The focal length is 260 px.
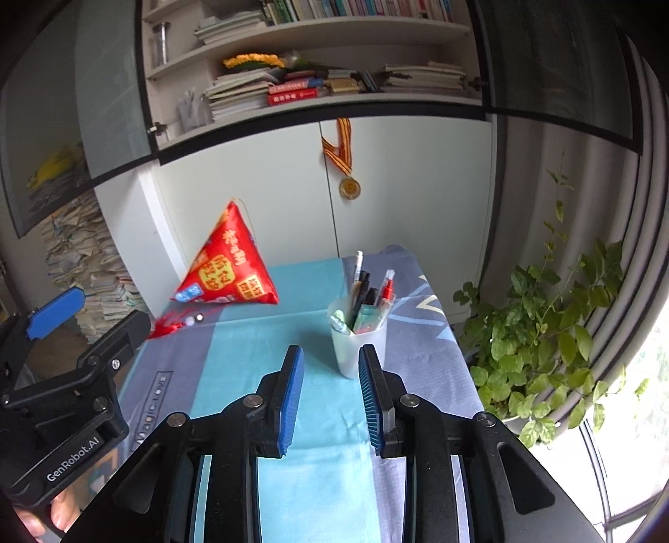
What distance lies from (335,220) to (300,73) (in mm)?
516

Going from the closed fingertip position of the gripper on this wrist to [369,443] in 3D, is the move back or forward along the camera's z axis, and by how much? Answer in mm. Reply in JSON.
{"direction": "forward", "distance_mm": 126}

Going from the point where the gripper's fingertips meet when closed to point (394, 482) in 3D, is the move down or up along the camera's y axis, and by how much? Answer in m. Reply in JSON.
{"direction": "down", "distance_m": 0.175}

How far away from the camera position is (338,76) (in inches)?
24.76

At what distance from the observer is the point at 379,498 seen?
19.9cm

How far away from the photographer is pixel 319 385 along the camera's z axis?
0.334 meters

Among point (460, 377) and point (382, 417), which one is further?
point (460, 377)

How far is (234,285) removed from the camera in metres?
0.447

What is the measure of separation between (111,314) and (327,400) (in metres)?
1.315

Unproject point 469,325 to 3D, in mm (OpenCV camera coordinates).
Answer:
(373, 108, 625)

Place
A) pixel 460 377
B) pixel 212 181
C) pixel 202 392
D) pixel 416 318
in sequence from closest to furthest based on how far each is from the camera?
pixel 460 377 < pixel 202 392 < pixel 416 318 < pixel 212 181

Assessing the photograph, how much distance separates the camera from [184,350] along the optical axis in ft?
1.330

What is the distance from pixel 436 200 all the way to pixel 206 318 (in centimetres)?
69.9

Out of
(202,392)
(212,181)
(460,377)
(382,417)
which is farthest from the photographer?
(212,181)

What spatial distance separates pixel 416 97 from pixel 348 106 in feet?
0.635

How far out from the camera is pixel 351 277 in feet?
1.723

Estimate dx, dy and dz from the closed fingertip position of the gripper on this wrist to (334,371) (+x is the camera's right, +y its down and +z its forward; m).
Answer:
(0.003, 0.086, 0.221)

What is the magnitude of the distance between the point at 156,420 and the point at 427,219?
84.1cm

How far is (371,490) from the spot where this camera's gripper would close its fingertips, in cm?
20.2

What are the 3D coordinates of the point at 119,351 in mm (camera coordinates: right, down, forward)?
(-104, 32, 91)

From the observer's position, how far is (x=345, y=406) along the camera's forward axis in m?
0.302

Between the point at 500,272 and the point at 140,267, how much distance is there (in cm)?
131.4

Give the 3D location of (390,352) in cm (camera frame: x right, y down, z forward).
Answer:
(8.5, 9.8, 36.4)

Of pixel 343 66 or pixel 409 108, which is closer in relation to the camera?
pixel 409 108

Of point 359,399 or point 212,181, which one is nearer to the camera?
point 359,399

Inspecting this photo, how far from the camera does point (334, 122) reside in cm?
57.8

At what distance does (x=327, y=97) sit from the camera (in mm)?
549
